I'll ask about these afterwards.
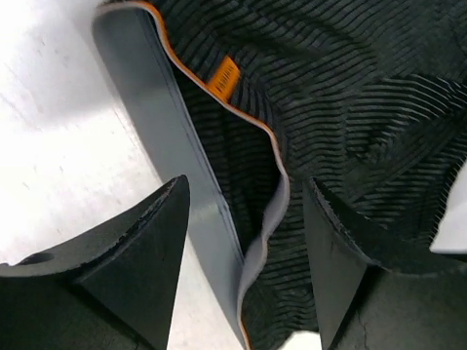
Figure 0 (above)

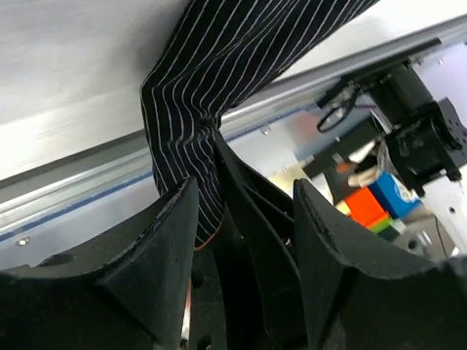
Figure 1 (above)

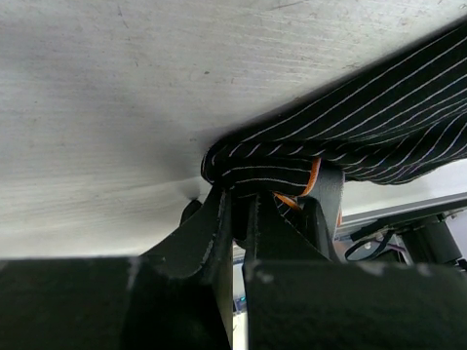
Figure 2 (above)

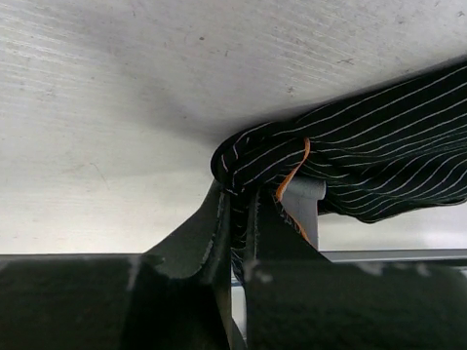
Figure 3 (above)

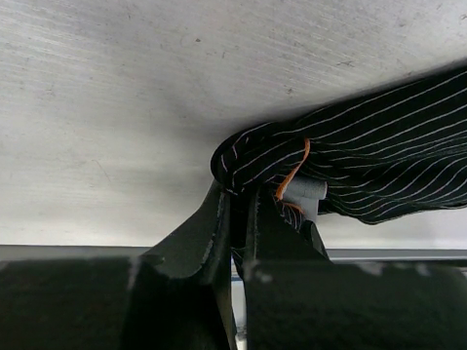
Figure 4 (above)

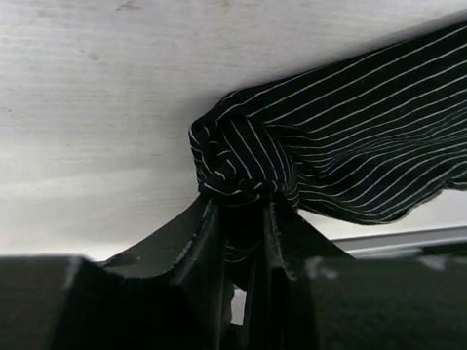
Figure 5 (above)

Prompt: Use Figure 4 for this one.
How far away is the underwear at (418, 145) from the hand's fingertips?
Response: 6.8 centimeters

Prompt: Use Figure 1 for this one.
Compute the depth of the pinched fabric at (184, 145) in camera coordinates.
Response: 18.9 centimeters

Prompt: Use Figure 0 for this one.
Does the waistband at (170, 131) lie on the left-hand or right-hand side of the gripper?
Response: left

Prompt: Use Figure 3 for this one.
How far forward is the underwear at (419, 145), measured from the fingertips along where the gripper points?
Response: 1.2 centimeters

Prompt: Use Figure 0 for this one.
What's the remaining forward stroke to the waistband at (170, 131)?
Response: 5.9 centimeters

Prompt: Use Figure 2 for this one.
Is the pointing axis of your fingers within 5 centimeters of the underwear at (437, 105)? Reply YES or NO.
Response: NO

